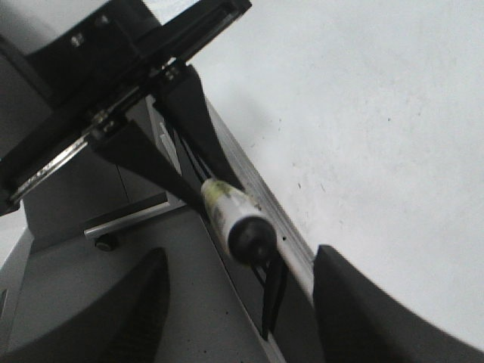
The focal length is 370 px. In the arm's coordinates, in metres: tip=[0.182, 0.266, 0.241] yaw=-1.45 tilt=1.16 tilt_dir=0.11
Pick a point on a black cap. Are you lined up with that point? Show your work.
Black cap: at (249, 236)
Going straight down, the gripper lands at: (247, 274)
Offset right in the image ≈ 0.001 m
Offset up in the image ≈ 0.008 m
Image right, in the arm's axes = (cos(yaw), sin(yaw)) = (cos(-1.45), sin(-1.45)) = (0.121, -0.993)
Image up, in the arm's axes = (-sin(yaw), cos(yaw)) = (0.993, 0.121)
Move = offset right · image right + offset up · image up = 0.001 · (0.121, -0.993) + 0.008 · (0.993, 0.121) = (0.008, 0.000) m
Target = tip + move = (0.182, 0.266) + (0.008, 0.000) = (0.190, 0.266) m
Length of the move = √(0.008² + 0.000²) = 0.008 m
Lined up (within 0.02 m)? 0.008 < 0.02, so yes
